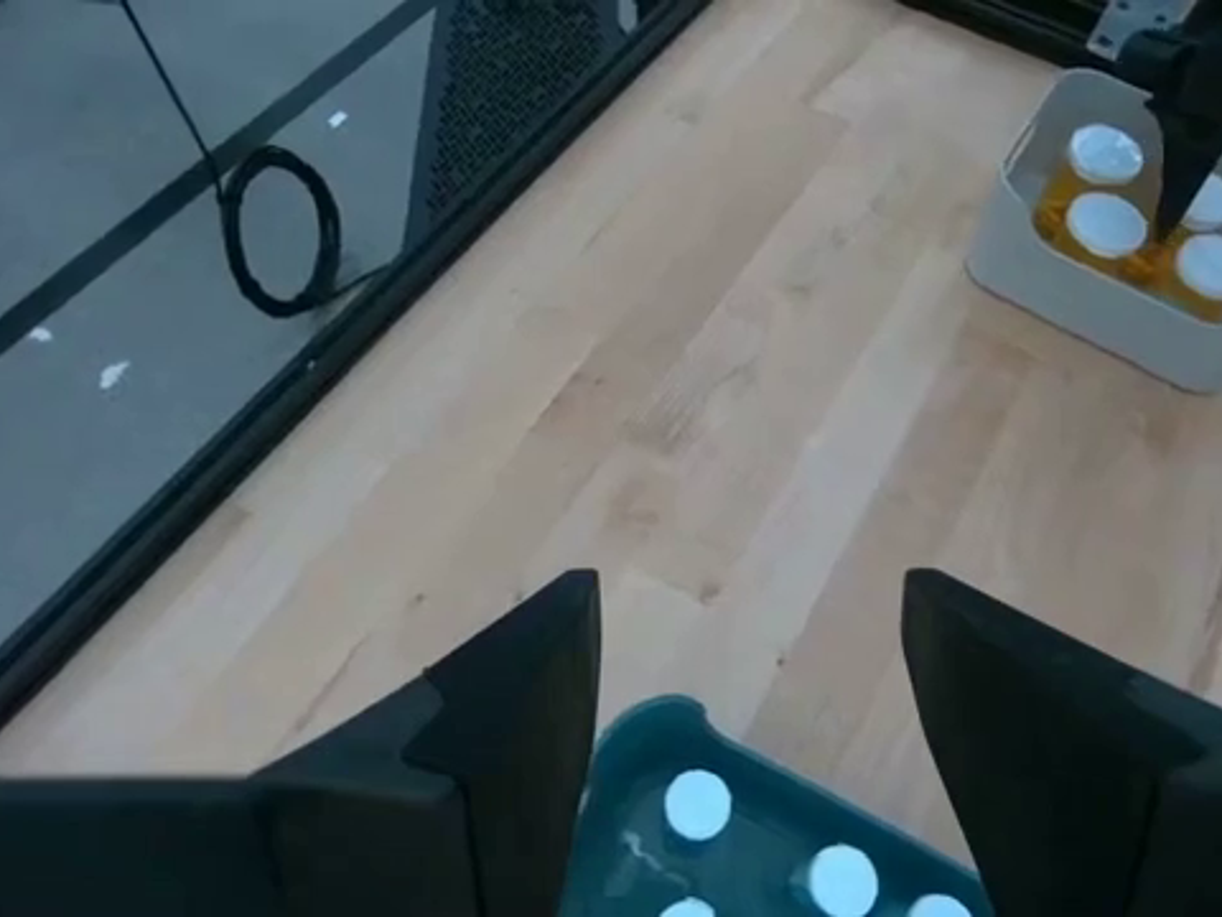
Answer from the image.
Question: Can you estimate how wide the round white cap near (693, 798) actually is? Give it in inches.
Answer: 1 in.

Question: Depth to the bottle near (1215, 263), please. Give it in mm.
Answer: 472 mm.

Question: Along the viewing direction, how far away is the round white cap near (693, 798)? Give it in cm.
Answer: 33 cm.

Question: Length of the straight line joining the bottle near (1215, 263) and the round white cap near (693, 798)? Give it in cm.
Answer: 42 cm.

